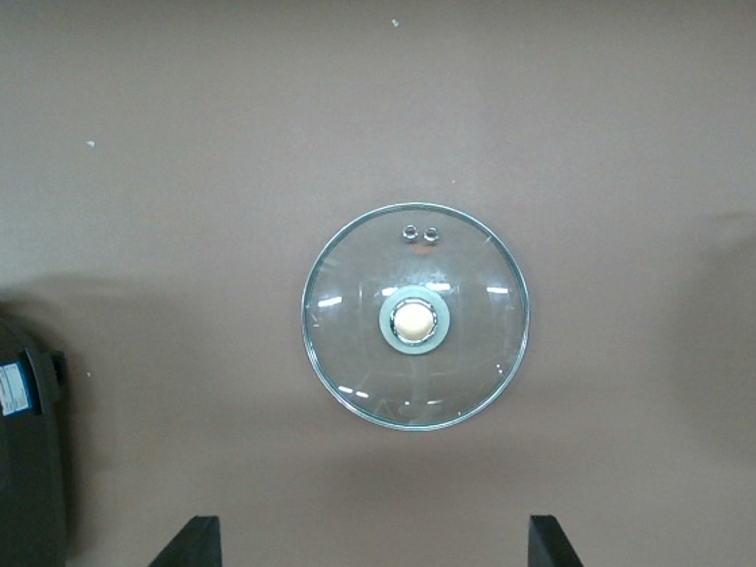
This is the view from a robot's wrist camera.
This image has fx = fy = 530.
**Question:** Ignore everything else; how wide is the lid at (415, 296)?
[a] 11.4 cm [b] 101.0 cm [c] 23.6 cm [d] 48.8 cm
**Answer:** [c] 23.6 cm

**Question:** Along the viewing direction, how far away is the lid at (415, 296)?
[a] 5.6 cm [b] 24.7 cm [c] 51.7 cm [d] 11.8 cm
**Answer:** [c] 51.7 cm

